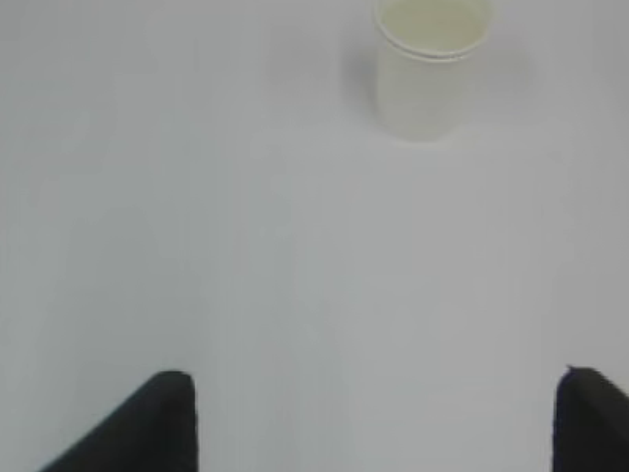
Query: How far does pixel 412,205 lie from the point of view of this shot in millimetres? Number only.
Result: 467
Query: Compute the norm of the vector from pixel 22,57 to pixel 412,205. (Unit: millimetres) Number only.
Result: 279
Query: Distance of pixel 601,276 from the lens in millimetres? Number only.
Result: 440
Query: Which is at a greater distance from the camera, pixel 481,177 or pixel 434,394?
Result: pixel 481,177
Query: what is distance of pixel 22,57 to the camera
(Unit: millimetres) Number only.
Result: 529
